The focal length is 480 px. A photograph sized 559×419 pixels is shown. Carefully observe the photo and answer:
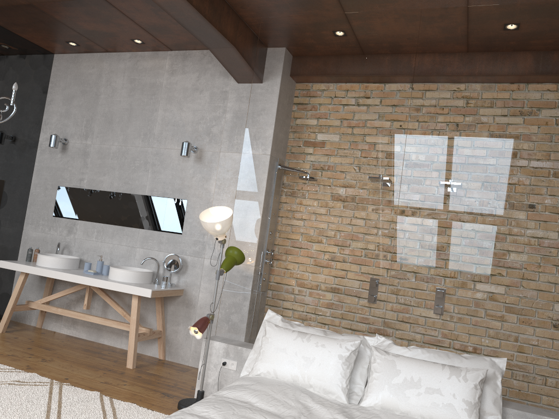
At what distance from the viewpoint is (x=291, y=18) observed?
4.28 meters

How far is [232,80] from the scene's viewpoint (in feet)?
17.0

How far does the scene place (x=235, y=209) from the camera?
426 cm

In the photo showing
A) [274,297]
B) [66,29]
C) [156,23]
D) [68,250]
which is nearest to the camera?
[274,297]

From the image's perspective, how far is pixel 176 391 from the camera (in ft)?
13.4

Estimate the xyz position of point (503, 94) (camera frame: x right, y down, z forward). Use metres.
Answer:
(1.65, -0.85, 3.57)

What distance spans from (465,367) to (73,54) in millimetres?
5609

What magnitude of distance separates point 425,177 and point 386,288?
2.96 ft

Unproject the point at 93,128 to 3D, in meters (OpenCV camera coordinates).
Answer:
(-2.23, -0.97, 5.78)

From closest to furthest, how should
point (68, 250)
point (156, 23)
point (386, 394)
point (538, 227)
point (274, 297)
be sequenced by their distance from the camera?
point (386, 394)
point (538, 227)
point (274, 297)
point (156, 23)
point (68, 250)

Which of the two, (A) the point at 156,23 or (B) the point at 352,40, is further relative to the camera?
(A) the point at 156,23

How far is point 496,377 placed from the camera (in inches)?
122

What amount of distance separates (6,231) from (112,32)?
267 centimetres

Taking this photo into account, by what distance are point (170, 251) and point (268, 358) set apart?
2.24 meters

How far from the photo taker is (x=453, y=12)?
149 inches

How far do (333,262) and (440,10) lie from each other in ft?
7.11

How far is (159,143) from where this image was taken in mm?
5409

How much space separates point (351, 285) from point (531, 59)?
2135 millimetres

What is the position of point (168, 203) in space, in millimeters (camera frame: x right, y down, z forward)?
(-1201, -68, 5259)

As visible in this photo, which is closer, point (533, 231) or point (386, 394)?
point (386, 394)

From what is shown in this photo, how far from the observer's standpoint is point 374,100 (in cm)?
392

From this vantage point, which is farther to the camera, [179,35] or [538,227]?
[179,35]

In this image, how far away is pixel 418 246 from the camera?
366 centimetres
